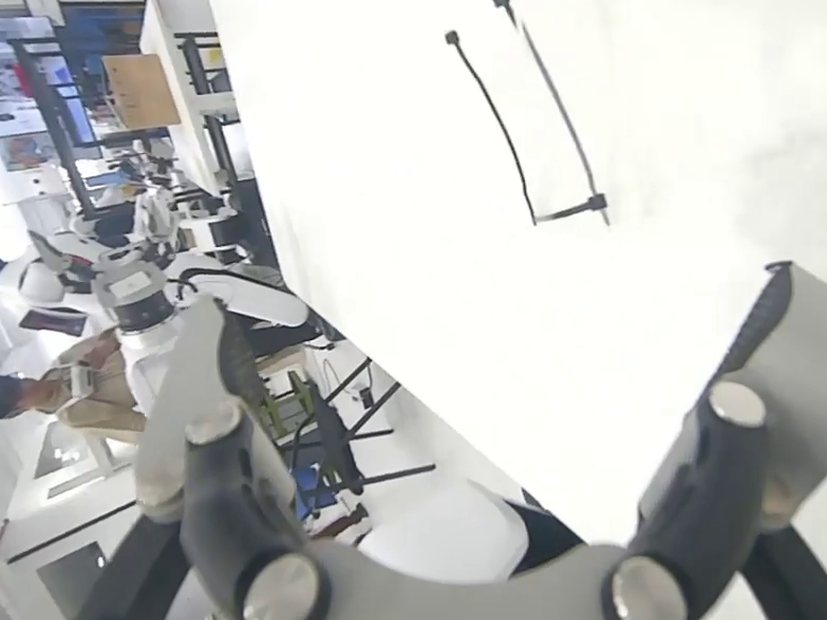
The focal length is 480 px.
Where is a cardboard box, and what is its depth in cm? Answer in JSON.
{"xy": [138, 87], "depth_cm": 156.1}
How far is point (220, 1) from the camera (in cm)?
62.3
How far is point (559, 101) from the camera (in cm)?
21.0
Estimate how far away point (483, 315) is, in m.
0.32
